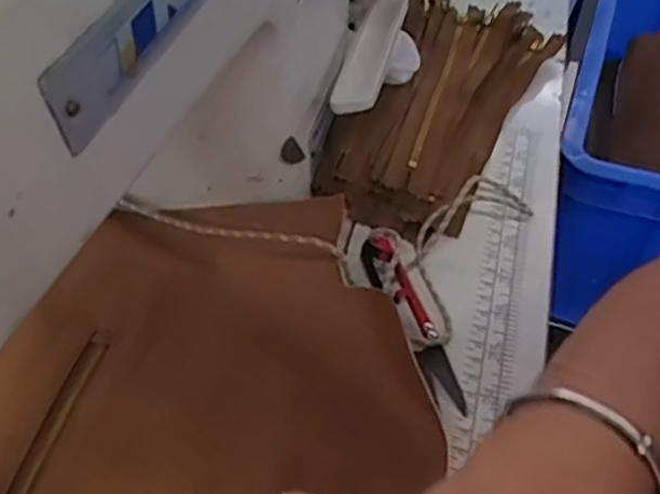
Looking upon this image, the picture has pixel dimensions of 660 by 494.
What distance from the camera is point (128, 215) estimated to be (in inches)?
15.93

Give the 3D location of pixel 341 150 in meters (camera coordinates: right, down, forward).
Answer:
(0.007, -0.057, 0.433)

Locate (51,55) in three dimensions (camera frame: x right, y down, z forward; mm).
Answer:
(-68, -46, 180)

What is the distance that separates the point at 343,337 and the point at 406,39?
0.253 meters

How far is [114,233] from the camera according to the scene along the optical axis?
15.74 inches

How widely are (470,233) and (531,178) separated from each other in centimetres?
5.9

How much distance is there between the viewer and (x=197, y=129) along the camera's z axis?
0.354 m

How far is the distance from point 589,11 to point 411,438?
2.196ft

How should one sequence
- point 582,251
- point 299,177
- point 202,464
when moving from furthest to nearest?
point 582,251
point 299,177
point 202,464

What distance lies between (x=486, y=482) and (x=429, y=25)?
1.209 ft

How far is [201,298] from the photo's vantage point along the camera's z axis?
0.373 m

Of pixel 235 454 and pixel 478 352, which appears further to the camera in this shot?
pixel 478 352

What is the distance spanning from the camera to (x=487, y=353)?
0.360 m

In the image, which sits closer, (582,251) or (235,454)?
(235,454)

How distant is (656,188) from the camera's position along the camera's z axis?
0.541 metres

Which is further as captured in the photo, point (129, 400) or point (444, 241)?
point (444, 241)

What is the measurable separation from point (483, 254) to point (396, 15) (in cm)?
14.8

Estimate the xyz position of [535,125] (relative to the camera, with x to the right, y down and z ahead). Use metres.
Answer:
(0.131, -0.077, 0.470)

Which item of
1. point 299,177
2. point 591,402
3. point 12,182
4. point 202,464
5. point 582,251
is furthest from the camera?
point 582,251

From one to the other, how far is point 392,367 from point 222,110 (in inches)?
5.56

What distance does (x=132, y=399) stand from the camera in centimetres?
33.2

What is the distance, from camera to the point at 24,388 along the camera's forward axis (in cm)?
34.0

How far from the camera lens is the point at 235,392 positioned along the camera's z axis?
0.335m
